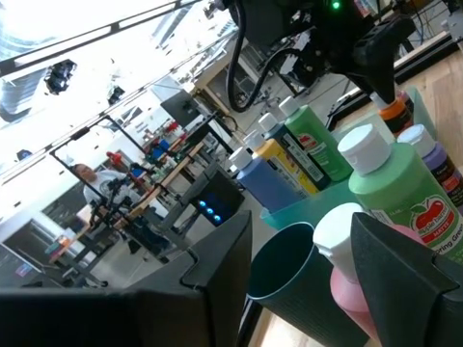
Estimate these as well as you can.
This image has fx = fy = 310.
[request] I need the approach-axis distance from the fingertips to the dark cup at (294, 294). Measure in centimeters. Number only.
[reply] 9.3
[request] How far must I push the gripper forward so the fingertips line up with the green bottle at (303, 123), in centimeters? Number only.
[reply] 40.0
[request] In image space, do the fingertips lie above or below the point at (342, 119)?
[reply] below
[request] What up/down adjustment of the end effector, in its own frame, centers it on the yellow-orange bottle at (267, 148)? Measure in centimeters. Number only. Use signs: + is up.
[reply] -6.8
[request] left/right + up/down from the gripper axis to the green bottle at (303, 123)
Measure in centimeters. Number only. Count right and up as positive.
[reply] (2.7, -3.5)
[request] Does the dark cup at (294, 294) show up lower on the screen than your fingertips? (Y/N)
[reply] Y
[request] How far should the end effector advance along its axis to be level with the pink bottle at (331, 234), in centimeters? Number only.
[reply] 1.9
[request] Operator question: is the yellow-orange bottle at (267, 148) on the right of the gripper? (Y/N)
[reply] N
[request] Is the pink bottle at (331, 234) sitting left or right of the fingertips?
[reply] right
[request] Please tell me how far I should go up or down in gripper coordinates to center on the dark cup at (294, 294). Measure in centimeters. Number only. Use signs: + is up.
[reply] -10.7
